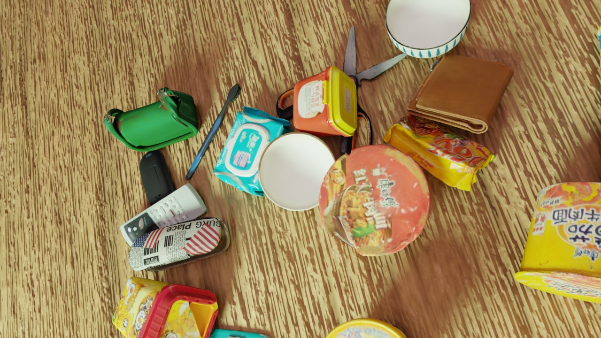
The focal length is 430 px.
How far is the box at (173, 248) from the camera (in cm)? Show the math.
Edge pixels: (128, 258), (228, 230)
Real size ≈ 16.3 cm
Size in pixels = √((228 − 128)² + (258 − 230)²) = 104 px
Depth = focal length × real size ÷ size in pixels = 430 × 16.3 ÷ 104 = 67.4 cm
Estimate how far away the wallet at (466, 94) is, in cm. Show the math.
Edge pixels: (421, 82), (498, 105)
Real size ≈ 10.9 cm
Size in pixels = √((498 − 421)² + (105 − 82)²) = 80 px
Depth = focal length × real size ÷ size in pixels = 430 × 10.9 ÷ 80 = 58.6 cm
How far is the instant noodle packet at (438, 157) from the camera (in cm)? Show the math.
Edge pixels: (390, 127), (475, 182)
Real size ≈ 13.4 cm
Size in pixels = √((475 − 390)² + (182 − 127)²) = 101 px
Depth = focal length × real size ÷ size in pixels = 430 × 13.4 ÷ 101 = 57.0 cm
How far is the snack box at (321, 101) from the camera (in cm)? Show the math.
Edge pixels: (331, 66), (331, 135)
Real size ≈ 10.1 cm
Size in pixels = 135 − 66 = 69 px
Depth = focal length × real size ÷ size in pixels = 430 × 10.1 ÷ 69 = 62.9 cm
